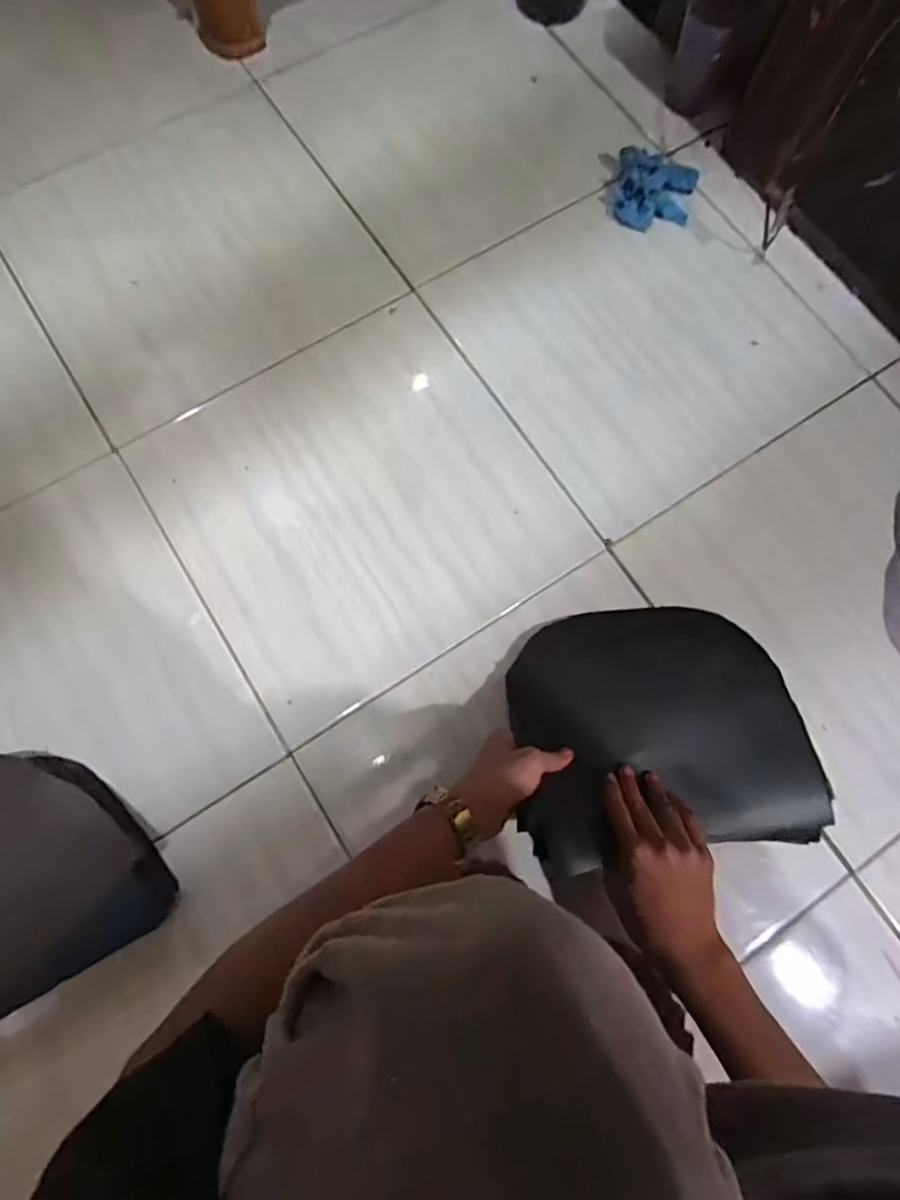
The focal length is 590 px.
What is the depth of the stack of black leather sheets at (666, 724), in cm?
59.6
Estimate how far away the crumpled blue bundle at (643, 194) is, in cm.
75.6
